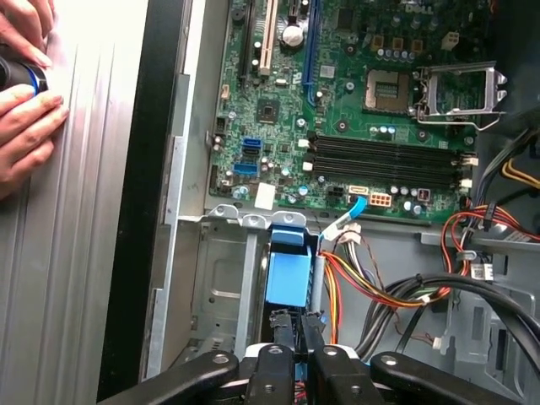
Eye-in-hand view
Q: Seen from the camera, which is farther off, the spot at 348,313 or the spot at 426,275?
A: the spot at 348,313
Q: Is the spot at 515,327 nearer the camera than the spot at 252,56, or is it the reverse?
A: the spot at 515,327
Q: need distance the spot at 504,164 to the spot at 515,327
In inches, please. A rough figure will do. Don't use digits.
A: six inches
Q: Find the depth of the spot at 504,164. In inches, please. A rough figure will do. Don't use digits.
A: twelve inches
